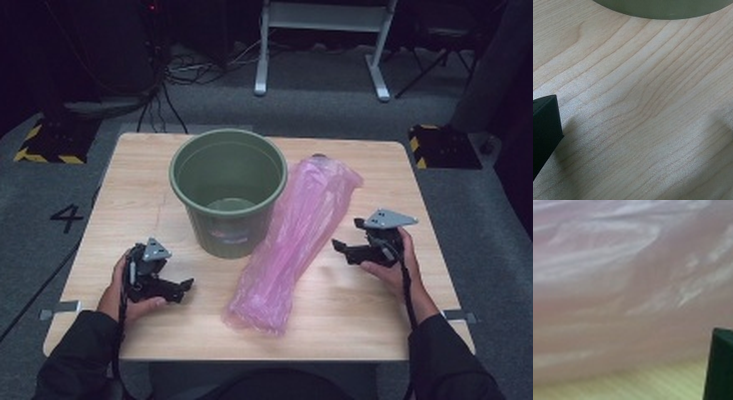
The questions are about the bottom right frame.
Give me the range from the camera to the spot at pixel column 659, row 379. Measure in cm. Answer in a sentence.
Along the camera's viewing axis, the spot at pixel column 659, row 379 is 17.4 cm out.
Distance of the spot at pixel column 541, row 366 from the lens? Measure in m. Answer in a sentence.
Relative to the camera, the spot at pixel column 541, row 366 sits at a depth of 0.157 m.
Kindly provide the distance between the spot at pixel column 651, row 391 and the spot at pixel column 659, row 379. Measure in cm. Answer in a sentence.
Between the spot at pixel column 651, row 391 and the spot at pixel column 659, row 379, the distance is 0.7 cm.
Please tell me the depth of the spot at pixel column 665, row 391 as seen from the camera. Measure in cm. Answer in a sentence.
The distance between the lens and the spot at pixel column 665, row 391 is 17.1 cm.
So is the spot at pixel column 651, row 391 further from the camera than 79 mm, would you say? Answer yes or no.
yes
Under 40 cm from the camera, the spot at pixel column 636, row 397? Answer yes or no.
yes
